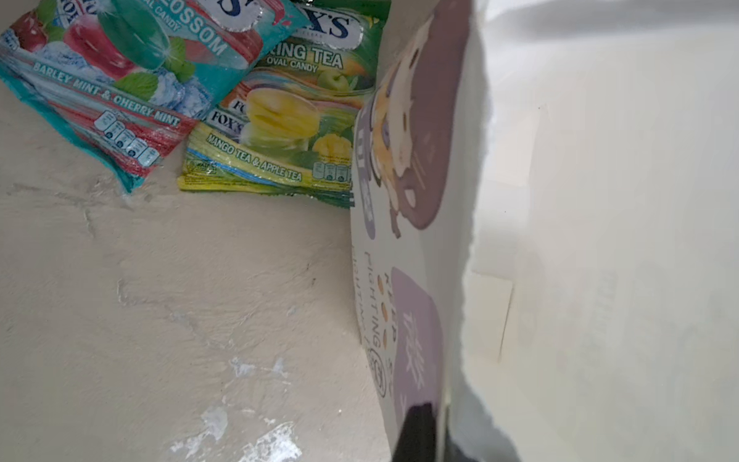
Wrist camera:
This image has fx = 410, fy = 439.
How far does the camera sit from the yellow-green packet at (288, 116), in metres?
0.310

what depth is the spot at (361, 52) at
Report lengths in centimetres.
32.5

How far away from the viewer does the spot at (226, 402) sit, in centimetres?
31.4

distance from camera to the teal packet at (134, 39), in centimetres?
29.1

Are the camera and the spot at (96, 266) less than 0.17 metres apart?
Nope.

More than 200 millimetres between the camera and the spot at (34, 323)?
Yep.

